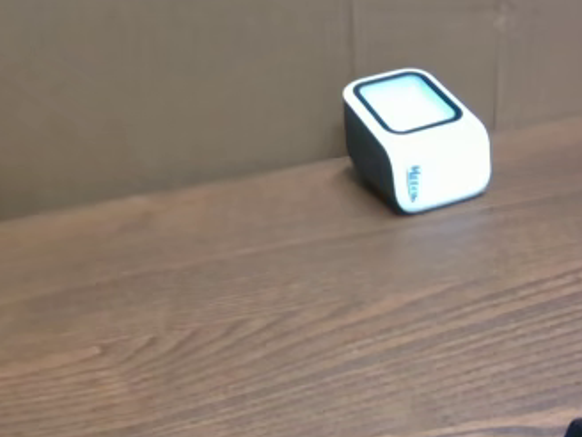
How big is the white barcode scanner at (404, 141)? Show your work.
True size ≈ 12.1 cm
Edges: (348, 156), (480, 122)
Apparent size = sqrt((480 - 348)^2 + (156 - 122)^2) = 136 px
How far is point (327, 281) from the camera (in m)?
0.42
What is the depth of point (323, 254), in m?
0.45
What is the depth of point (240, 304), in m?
0.42
